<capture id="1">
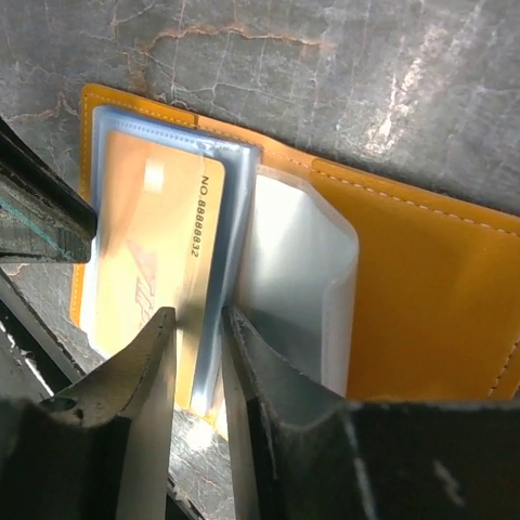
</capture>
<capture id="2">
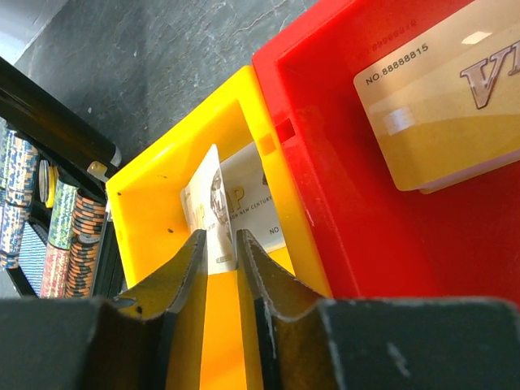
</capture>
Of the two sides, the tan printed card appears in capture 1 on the left.
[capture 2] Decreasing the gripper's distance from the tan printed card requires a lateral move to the right.
